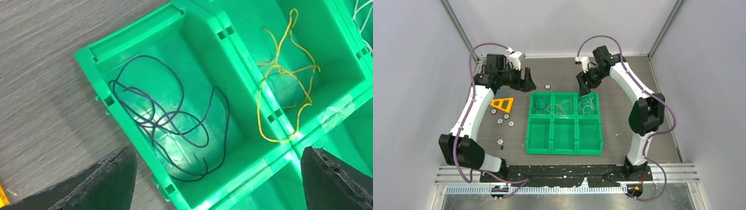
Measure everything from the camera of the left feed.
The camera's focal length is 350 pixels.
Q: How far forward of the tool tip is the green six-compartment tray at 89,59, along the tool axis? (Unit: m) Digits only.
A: 0.149
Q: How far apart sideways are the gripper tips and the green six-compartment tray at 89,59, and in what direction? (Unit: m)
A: 0.120 to the left
